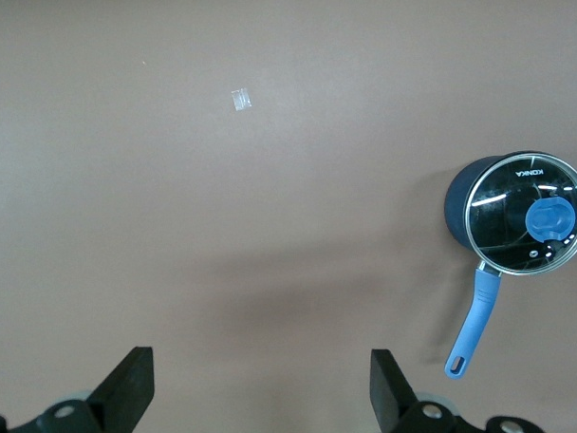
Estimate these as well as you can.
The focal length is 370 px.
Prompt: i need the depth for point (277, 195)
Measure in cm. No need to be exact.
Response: Looks like 59 centimeters.

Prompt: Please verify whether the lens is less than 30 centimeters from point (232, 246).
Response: no

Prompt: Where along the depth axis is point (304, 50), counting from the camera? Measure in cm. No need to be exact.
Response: Point (304, 50) sits about 56 centimeters away.

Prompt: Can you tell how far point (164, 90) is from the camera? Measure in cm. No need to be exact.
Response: That's 57 centimeters.

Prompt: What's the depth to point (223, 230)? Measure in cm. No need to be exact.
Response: About 60 centimeters from the camera.

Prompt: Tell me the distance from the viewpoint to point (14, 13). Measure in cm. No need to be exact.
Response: It's 55 centimeters away.

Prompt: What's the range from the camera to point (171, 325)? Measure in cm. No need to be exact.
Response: The depth is 62 centimeters.

